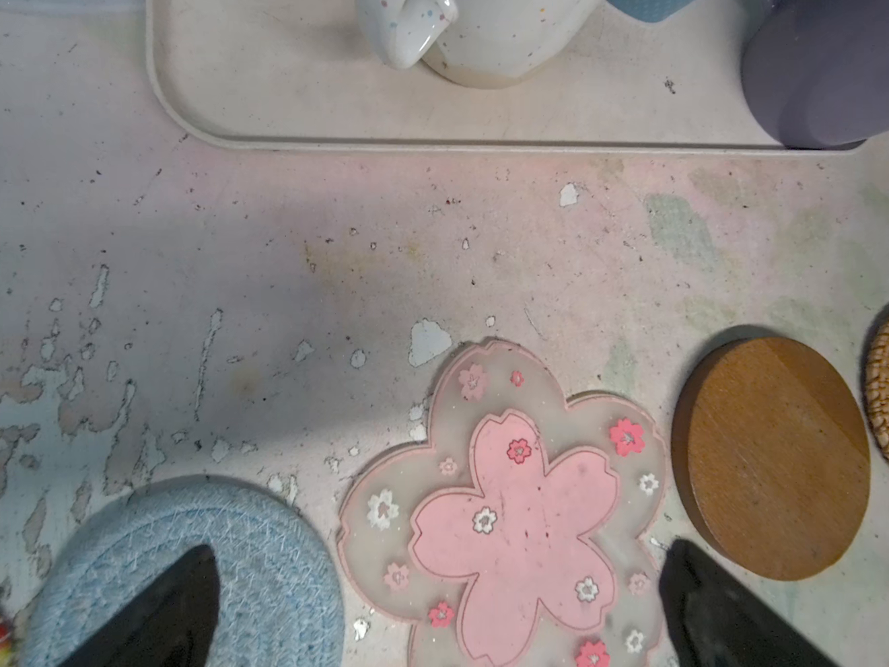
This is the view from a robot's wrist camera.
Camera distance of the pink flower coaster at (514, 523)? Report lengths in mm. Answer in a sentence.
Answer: The camera sees the pink flower coaster at (514, 523) at a depth of 205 millimeters.
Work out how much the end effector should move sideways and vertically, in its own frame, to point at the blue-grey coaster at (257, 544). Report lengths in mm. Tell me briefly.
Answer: Move the gripper 70 millimeters left and 74 millimeters down.
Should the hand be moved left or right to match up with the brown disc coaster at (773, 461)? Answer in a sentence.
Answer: Compared with the jaws, the brown disc coaster at (773, 461) is off to the right.
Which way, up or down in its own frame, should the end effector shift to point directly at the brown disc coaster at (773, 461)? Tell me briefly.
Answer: It's down in the gripper's frame.
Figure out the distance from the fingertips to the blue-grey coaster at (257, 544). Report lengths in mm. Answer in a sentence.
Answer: Distance from the claw tips to the blue-grey coaster at (257, 544) is estimated at 117 millimeters.
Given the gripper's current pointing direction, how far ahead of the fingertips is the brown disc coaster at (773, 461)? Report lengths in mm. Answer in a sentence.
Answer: In the pointing direction, the distance still to close between the jaws and the brown disc coaster at (773, 461) is 104 millimeters.
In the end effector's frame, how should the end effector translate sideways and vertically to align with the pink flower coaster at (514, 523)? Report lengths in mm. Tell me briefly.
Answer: It's 35 millimeters right and 90 millimeters down.
